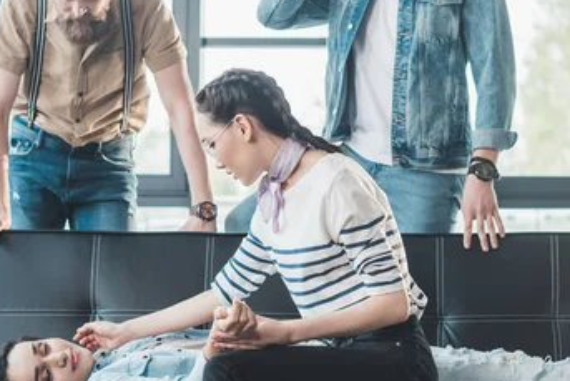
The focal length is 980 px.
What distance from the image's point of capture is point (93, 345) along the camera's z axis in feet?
7.53

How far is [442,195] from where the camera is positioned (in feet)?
8.03

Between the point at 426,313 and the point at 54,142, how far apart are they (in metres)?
1.05

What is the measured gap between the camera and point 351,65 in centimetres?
250

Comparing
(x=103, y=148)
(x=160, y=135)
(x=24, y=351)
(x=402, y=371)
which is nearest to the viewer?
(x=402, y=371)

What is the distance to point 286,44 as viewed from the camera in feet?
13.2

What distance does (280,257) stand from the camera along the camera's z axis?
193cm

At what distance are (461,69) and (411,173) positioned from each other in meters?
0.30

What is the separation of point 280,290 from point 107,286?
42 cm

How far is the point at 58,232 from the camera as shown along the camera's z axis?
2454 mm

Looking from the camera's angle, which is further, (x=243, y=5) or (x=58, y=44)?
(x=243, y=5)

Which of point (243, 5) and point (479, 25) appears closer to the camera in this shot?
point (479, 25)

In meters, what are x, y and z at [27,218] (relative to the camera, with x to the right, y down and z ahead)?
(-0.68, 0.07, 2.62)

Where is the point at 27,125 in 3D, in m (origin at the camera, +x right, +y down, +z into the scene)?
(-0.67, -0.17, 2.58)

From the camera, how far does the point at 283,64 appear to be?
4.04 metres

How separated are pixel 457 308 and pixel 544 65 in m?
1.93

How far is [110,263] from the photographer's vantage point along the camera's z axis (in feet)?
8.00

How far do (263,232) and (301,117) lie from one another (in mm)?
2112

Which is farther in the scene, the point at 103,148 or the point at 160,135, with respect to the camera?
the point at 160,135

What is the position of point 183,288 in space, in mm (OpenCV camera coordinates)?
(-247, 239, 2419)

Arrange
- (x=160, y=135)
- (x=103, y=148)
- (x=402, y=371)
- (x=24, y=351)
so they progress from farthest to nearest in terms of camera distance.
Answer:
(x=160, y=135)
(x=103, y=148)
(x=24, y=351)
(x=402, y=371)

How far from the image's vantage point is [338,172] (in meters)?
1.84

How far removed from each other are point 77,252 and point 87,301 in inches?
4.9
